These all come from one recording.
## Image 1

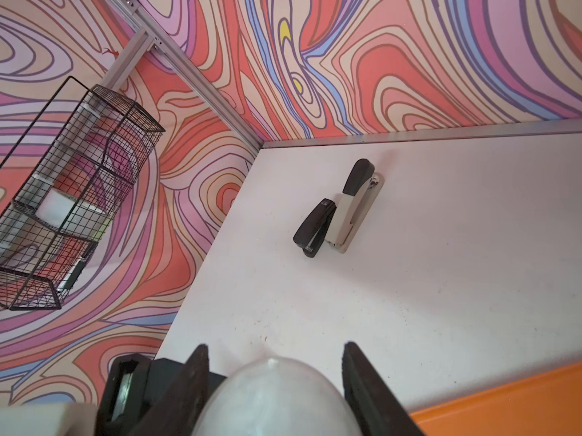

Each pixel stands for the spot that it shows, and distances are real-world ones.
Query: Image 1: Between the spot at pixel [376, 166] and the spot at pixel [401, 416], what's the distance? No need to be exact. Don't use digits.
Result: Eighteen inches
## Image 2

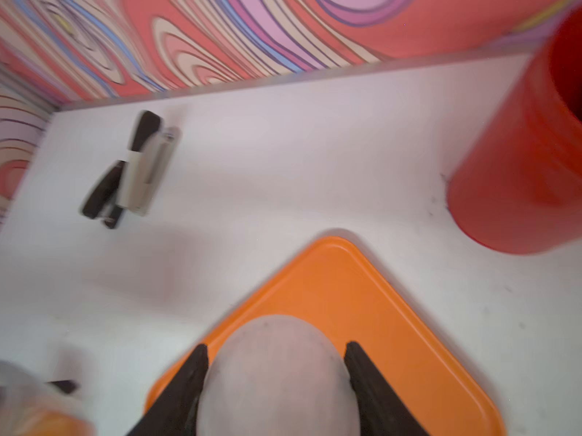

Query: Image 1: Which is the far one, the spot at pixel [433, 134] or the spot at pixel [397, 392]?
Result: The spot at pixel [433, 134]
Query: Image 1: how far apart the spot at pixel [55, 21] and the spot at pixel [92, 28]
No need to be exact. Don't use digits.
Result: Two inches
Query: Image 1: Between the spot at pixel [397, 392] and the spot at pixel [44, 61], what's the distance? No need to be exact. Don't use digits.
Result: Thirty-one inches
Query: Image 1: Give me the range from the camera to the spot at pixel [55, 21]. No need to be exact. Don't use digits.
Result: Eighteen inches
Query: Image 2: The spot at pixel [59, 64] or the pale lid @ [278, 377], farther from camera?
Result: The spot at pixel [59, 64]
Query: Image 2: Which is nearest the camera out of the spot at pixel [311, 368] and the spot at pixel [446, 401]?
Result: The spot at pixel [311, 368]
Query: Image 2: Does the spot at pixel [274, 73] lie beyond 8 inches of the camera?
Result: Yes
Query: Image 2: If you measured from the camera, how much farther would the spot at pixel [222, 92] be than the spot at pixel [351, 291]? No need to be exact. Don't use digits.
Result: Six inches
